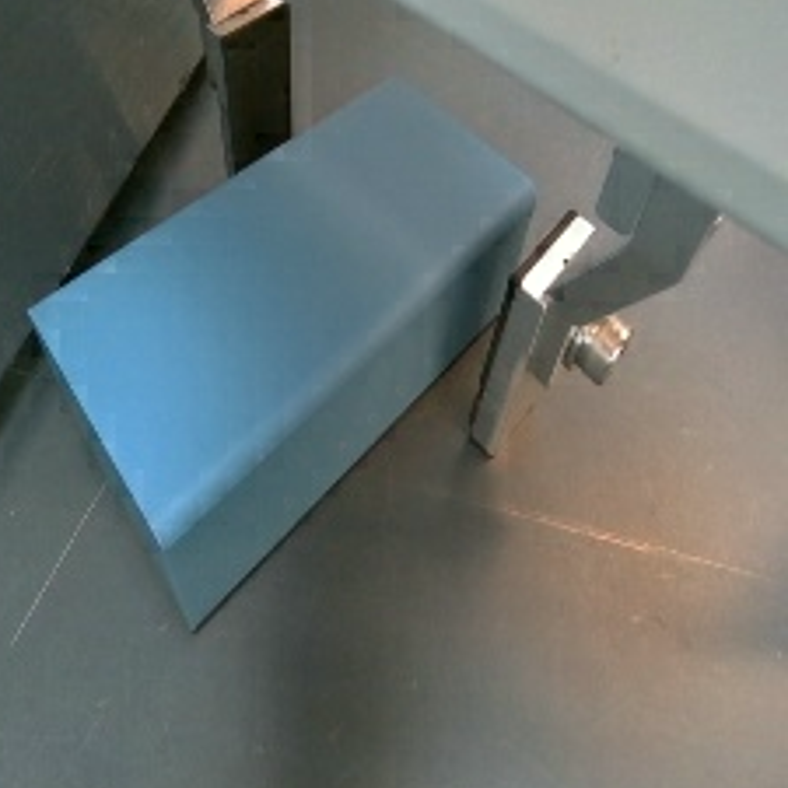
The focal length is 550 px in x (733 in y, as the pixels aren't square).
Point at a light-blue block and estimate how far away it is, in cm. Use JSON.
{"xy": [232, 362], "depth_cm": 9.9}
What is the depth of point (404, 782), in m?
0.096
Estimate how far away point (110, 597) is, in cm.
11.0
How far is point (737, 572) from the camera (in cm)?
11.6
